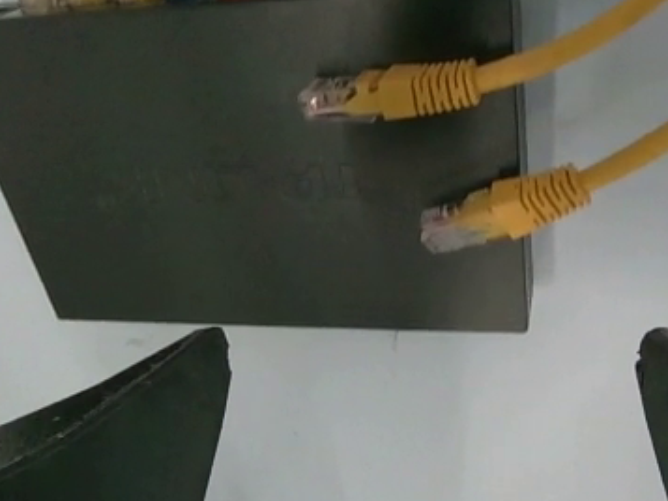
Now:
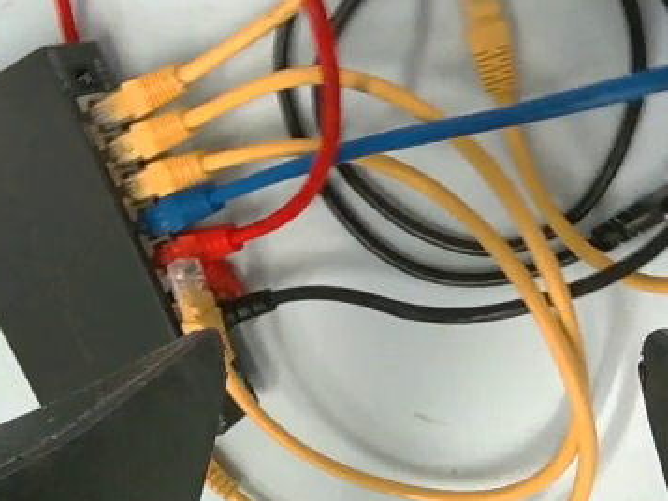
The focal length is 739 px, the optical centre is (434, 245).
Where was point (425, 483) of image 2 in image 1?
hidden
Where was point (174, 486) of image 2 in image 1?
on the gripper
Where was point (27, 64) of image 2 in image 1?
out of view
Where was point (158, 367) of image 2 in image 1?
on the gripper
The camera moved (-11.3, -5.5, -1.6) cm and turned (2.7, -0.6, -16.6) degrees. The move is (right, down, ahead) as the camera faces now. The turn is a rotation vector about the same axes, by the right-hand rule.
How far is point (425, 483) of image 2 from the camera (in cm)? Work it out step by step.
In image 1: hidden, so can't triangulate
Depth by eye ≈ 30.7 cm
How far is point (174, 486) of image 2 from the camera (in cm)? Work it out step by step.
In image 1: it moves with the camera, so can't triangulate
Depth by eye ≈ 12.0 cm
